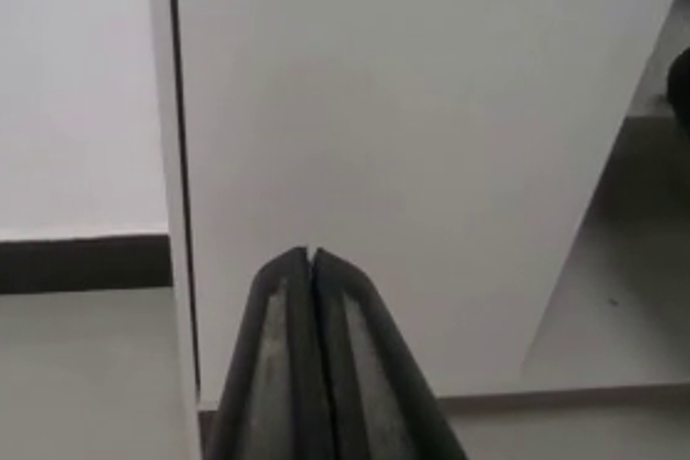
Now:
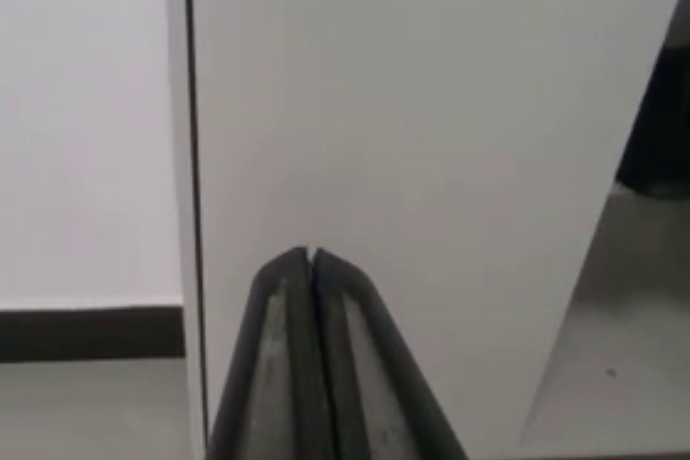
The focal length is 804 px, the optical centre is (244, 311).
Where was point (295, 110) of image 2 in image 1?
[286, 35]
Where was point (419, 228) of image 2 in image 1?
[419, 162]
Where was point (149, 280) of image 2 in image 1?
[131, 209]
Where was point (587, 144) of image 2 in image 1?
[602, 70]
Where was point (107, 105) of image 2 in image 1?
[84, 24]
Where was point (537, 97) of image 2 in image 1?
[551, 19]
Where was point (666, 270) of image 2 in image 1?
[672, 195]
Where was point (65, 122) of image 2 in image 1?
[40, 43]
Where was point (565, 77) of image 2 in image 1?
out of view
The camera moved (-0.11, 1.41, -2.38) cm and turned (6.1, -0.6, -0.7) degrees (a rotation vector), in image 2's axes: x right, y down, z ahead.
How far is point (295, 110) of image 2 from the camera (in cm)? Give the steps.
In image 1: (286, 35)
Lens distortion: small
Without the rotation = (286, 35) rotated by (-6.1, 0.6, 0.7) degrees = (296, 128)
Parallax in y = 128 − 110 = 18 px
Pixels from centre = 128 − 311 = -183 px
Depth = (focal length × move down − pixels from centre × move ahead) / parallax = (804 × 1.41 − (-183) × (-2.38)) / 18 = (1133.64 − 435.54) / 18 = 698.1 / 18 = 38.8 cm
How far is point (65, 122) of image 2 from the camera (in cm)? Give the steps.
In image 1: (40, 43)
Lens distortion: small
Without the rotation = (40, 43) rotated by (-6.1, 0.6, 0.7) degrees = (57, 133)
Parallax in y = 133 − 122 = 11 px
Pixels from centre = 133 − 311 = -178 px
Depth = (focal length × move down − pixels from centre × move ahead) / parallax = (804 × 1.41 − (-178) × (-2.38)) / 11 = (1133.64 − 423.64) / 11 = 710 / 11 = 64.5 cm
